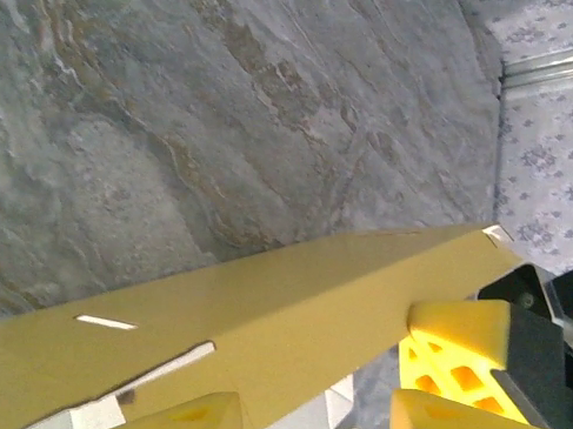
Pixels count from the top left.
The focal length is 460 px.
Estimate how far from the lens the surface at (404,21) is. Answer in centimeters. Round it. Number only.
47

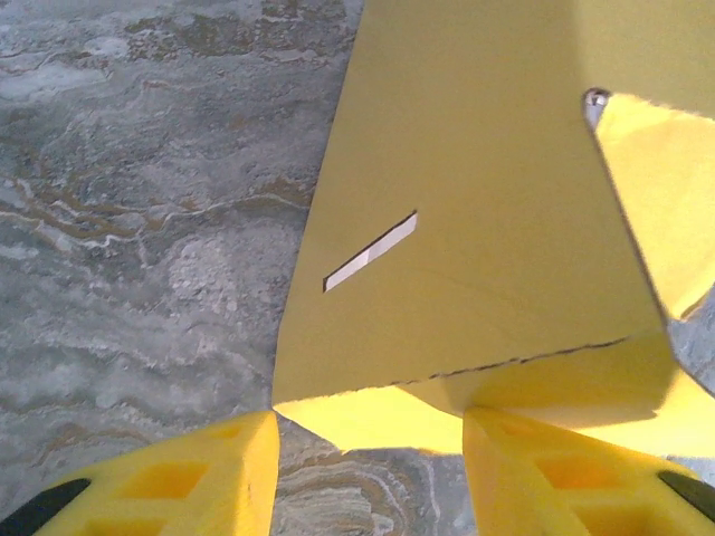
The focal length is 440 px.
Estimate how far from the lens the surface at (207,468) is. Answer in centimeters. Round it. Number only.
7

